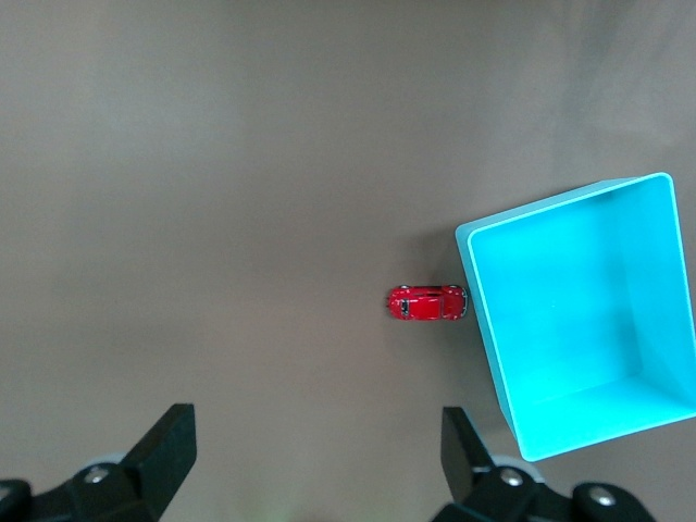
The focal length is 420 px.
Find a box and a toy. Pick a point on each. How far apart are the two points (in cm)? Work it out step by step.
Box: pixel (663, 359), depth ≈ 57.4 cm
Toy: pixel (427, 301), depth ≈ 57.3 cm
Offset across the image ≈ 33.7 cm
Depth offset = 57.4 − 57.3 = 0.1 cm
Total distance = √(offset across the image² + depth offset²) = √(33.7² + 0.1²) = 33.7 cm
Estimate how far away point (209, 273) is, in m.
0.591
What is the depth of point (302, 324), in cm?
60.9
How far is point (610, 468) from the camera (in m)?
0.665
